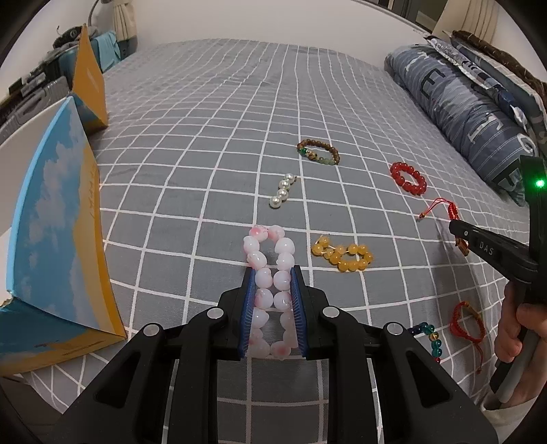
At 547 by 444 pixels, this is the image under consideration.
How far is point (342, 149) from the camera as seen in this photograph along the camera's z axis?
298 millimetres

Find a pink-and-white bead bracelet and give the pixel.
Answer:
[270,273]

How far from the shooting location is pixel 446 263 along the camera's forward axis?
0.194 m

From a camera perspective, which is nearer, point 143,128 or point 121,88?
point 143,128

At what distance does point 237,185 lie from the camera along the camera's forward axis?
0.715ft

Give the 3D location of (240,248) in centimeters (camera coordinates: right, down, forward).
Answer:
(-2.7, 2.0, 17.8)

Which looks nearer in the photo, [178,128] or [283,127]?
[178,128]

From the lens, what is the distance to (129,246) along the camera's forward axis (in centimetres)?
16.4

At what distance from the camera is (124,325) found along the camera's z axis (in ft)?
0.414

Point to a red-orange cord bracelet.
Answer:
(467, 323)

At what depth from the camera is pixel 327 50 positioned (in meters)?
0.765

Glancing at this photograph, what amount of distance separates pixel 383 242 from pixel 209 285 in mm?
175

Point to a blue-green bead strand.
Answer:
(431, 338)

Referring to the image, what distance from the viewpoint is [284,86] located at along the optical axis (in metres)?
0.478

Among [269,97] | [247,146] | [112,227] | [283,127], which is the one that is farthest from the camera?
[269,97]

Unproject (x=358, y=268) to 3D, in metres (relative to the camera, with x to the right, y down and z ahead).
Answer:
(0.079, 0.040, 0.178)

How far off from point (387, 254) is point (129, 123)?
1.497ft

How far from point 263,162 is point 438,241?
0.827 feet

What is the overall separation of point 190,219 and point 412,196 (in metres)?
0.294

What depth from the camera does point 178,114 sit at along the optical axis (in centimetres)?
31.7
